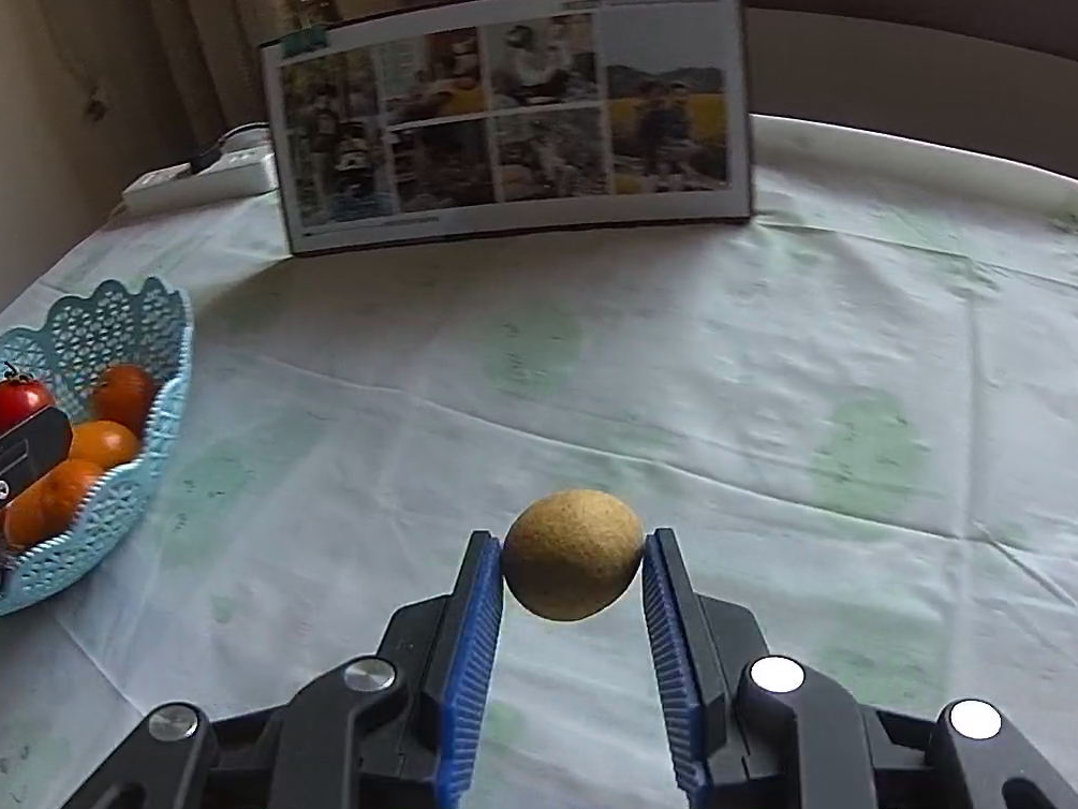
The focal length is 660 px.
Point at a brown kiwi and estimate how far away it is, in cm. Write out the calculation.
Position in the image: (574, 555)
Edge pixels: (543, 618), (598, 490)
Size in the image = √((598 − 543)² + (618 − 490)²) = 139 px
True size ≈ 2.6 cm
Distance from the camera = focal length × true size ÷ size in the image = 660 × 2.6 ÷ 139 = 12.3 cm
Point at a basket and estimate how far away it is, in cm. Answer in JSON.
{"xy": [134, 340], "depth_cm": 30.3}
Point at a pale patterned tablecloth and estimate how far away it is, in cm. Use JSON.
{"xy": [901, 372], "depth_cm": 25.9}
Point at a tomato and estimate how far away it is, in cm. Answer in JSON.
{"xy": [18, 405], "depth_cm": 15.1}
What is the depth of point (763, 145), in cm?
41.2
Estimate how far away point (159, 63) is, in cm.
74.6
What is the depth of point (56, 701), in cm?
17.4
